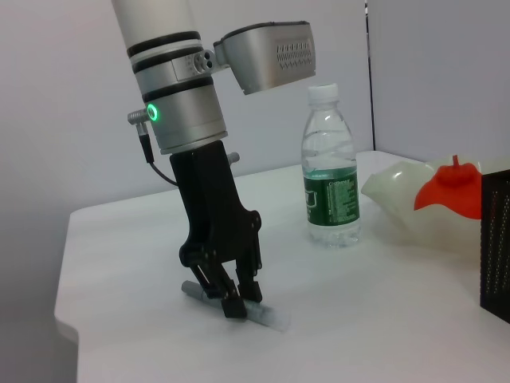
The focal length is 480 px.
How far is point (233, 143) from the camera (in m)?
0.911
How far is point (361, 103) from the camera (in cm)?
96.1
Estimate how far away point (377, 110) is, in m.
0.958
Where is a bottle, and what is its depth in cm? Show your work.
Location: (328, 155)
Endpoints: (321, 85), (337, 246)
Span in the image = √((337 − 321)² + (246 − 85)²) = 162 px
True span ≈ 17.5 cm
Distance = focal length × true span ÷ span in the image = 480 × 17.5 ÷ 162 = 51.9 cm
